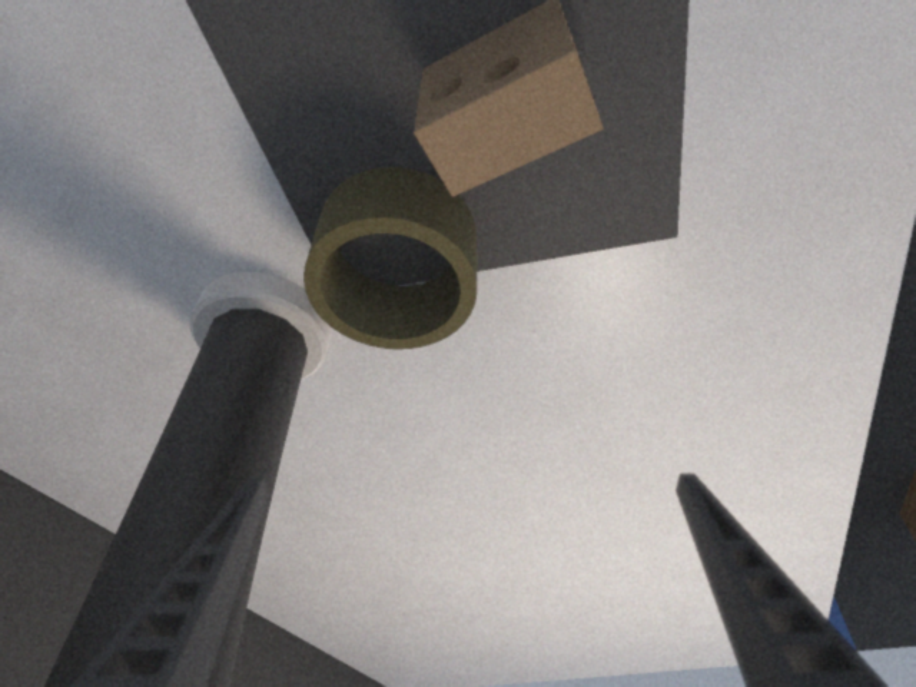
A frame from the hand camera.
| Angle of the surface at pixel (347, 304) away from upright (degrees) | 0° |
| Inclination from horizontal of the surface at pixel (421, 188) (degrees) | 90° |
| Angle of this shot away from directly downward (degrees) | 46° |
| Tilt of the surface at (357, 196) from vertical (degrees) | 0° |
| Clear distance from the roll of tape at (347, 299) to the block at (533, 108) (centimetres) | 3 cm |
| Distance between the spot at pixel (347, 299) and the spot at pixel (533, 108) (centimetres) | 17 cm |
